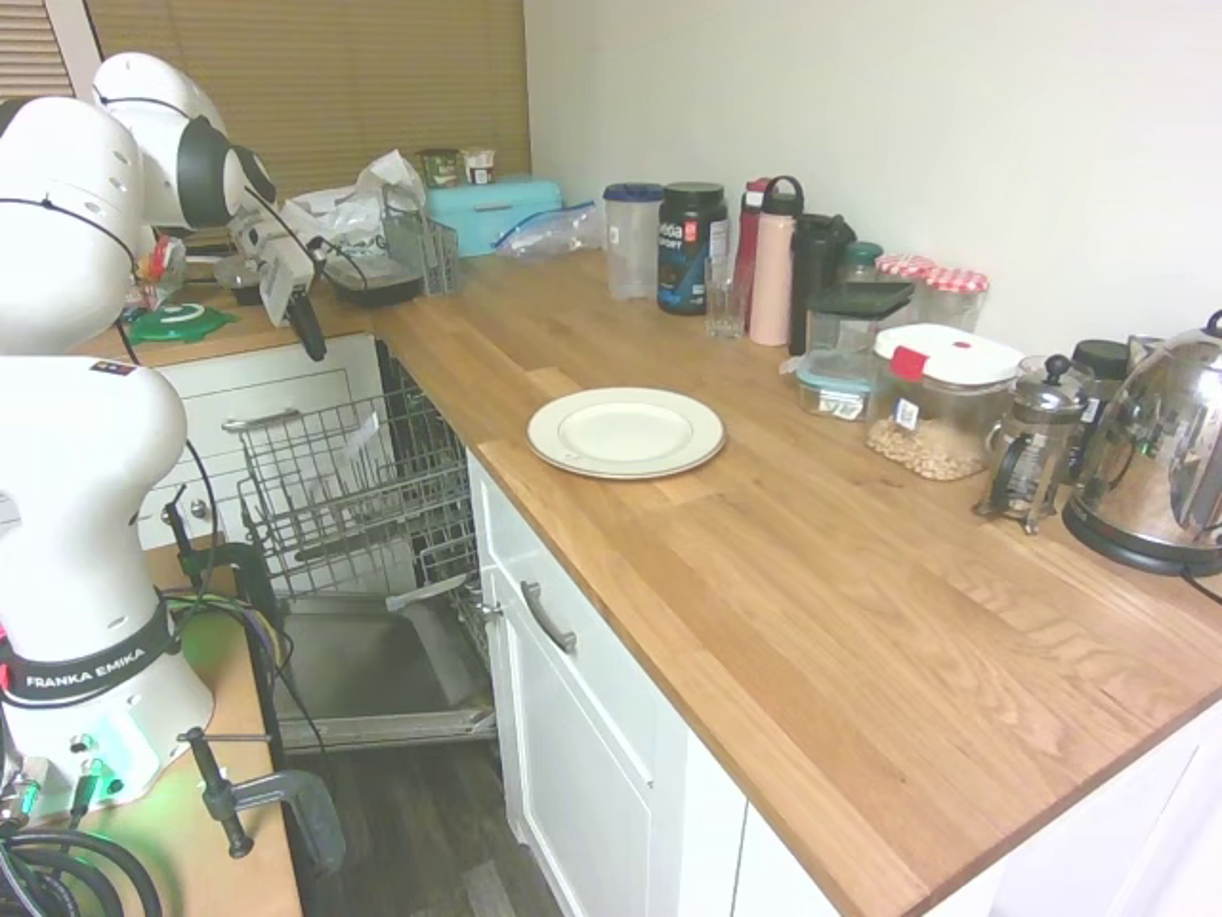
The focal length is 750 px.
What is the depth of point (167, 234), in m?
1.10
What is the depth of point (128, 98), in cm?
76.9
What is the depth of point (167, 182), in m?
0.73
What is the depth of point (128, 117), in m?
0.73
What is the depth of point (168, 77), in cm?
79.1
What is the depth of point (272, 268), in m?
1.19
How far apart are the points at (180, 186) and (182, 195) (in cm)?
0.9
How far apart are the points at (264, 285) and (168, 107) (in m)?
0.48
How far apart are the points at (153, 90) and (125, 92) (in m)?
0.03
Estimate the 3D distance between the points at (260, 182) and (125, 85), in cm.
35.1
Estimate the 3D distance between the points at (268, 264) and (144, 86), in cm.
42.2
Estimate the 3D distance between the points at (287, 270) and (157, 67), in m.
0.37
